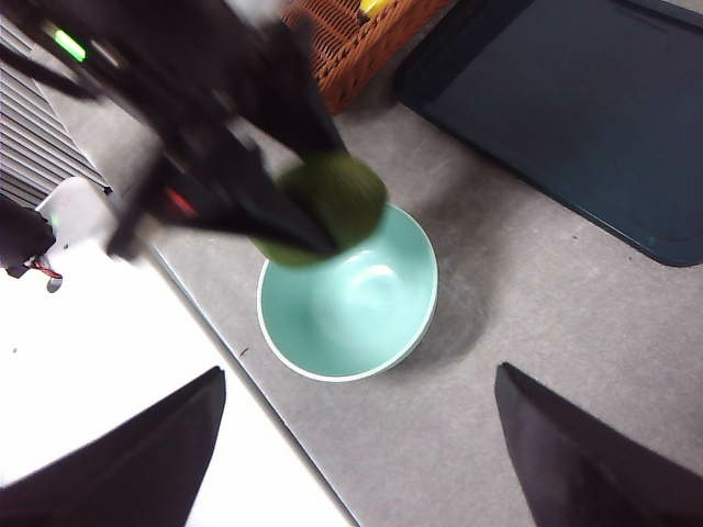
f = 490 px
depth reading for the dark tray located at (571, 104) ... 35.2 centimeters.
